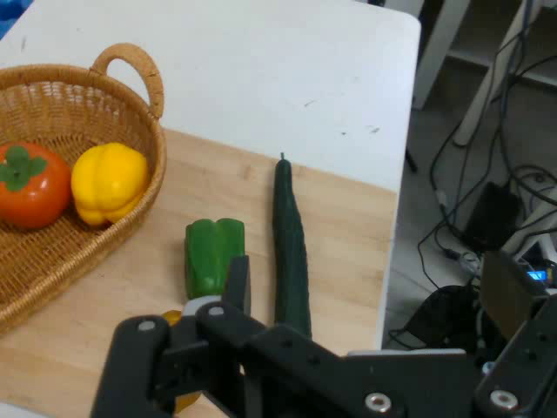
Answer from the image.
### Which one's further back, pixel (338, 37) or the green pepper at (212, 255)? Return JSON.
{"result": "pixel (338, 37)"}

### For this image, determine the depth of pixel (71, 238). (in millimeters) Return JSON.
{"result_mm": 561}

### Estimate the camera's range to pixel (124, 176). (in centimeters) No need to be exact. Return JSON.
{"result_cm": 53}

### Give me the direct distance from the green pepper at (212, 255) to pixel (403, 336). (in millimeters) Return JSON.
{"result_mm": 814}

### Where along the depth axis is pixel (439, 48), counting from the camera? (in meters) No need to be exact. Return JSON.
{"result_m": 1.60}

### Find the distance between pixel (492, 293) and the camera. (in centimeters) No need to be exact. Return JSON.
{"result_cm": 18}

